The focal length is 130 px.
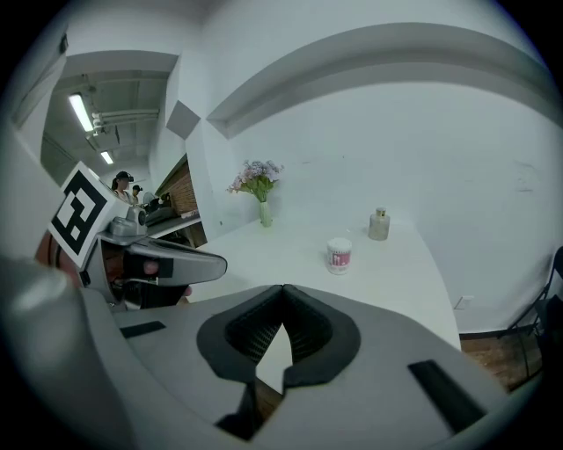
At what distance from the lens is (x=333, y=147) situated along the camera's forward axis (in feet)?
1.641

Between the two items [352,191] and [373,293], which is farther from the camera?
[352,191]

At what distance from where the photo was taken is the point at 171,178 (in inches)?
86.89

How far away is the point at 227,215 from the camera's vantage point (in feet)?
3.068

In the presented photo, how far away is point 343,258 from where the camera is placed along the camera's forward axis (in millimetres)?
269

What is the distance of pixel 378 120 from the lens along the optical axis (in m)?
0.362

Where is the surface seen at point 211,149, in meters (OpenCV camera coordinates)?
(-0.482, -0.491, 0.771)

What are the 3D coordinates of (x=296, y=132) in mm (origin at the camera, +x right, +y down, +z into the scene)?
(66, -433, 565)

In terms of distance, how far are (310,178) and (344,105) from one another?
0.354 metres

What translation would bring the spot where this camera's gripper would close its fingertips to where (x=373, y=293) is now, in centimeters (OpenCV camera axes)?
(18.9, 8.9, 11.3)

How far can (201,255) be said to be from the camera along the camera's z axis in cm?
11.1

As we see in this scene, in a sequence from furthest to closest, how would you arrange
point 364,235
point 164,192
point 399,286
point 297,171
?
point 164,192 → point 297,171 → point 364,235 → point 399,286

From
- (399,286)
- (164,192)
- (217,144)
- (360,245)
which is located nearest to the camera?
(399,286)

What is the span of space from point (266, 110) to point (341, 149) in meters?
0.473

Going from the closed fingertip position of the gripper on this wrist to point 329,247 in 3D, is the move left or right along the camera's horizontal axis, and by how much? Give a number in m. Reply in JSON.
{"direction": "right", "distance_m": 0.110}

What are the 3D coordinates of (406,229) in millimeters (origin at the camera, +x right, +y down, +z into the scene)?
(471, 28, 400)

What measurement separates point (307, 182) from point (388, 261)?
0.475 meters

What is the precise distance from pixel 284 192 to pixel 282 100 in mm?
486

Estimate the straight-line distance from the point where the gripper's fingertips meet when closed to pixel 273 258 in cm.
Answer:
30.4

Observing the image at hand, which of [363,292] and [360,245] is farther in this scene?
[360,245]

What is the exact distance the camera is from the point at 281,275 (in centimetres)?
32.7

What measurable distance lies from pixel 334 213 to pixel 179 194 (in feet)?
8.807

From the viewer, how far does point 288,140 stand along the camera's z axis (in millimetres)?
602

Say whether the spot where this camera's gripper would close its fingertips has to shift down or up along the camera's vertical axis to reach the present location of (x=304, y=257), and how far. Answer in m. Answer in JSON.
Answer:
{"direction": "down", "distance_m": 0.051}

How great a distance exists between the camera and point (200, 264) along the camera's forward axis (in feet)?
0.337

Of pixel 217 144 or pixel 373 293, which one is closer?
pixel 373 293

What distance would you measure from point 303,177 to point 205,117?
2.574 ft
